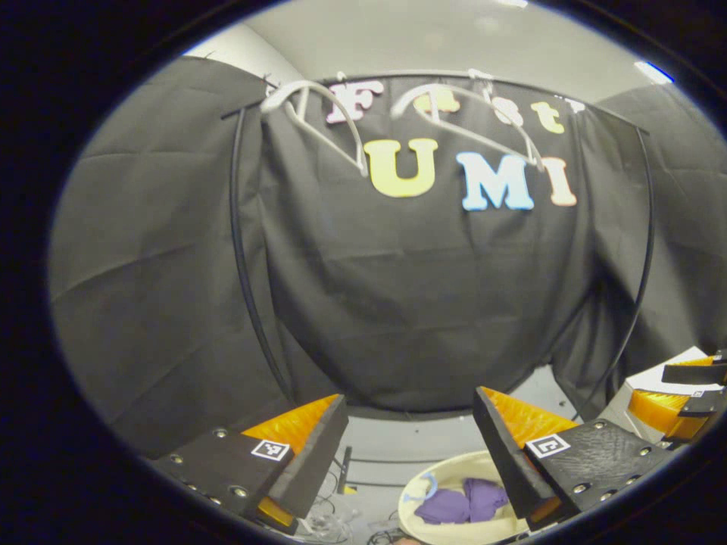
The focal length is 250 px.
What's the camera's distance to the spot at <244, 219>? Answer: 90.0 centimetres
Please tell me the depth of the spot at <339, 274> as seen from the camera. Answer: 97.2 centimetres
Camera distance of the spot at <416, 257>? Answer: 90.8 centimetres
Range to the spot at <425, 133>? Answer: 82.8 centimetres
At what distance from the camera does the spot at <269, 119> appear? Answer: 90.8 centimetres
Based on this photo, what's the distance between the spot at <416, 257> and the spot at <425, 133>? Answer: 60.1 centimetres
